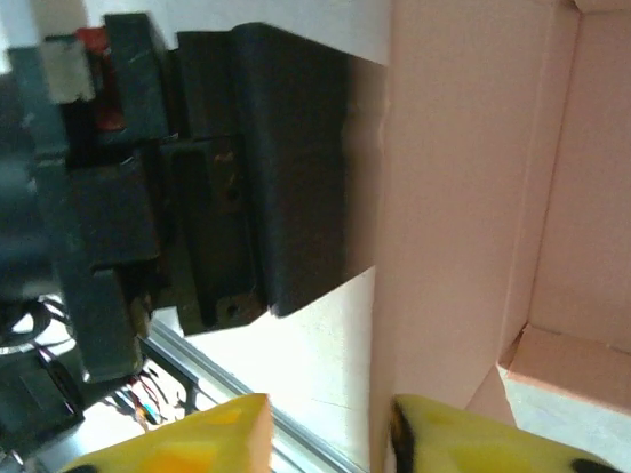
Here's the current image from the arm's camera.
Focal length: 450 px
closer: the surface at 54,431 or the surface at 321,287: surface at 321,287
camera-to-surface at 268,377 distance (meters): 0.357
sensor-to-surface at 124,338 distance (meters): 0.086
